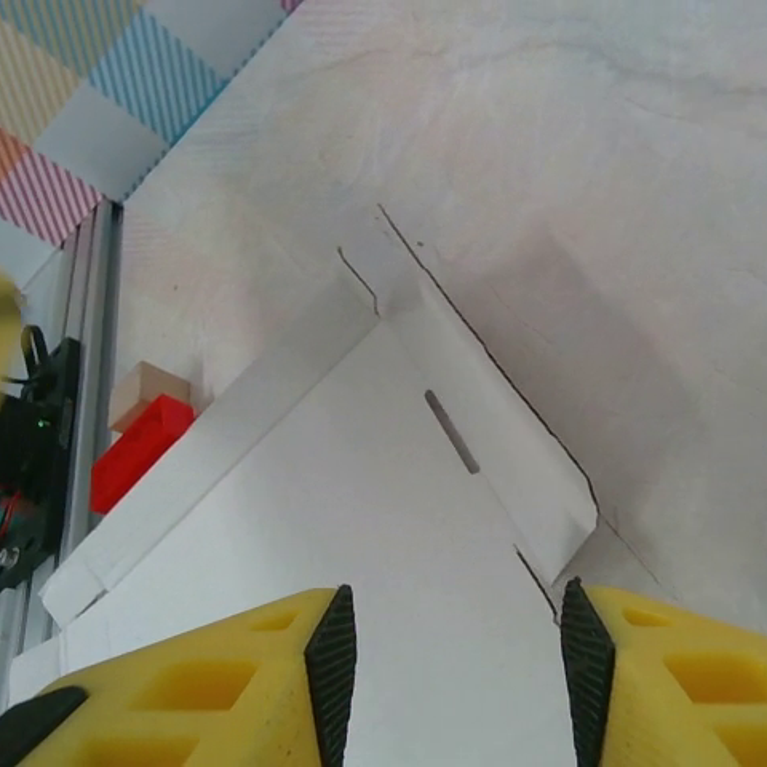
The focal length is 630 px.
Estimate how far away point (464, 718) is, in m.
0.181
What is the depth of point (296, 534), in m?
0.257
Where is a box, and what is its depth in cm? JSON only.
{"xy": [147, 382], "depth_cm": 34.6}
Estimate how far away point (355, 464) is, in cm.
25.3
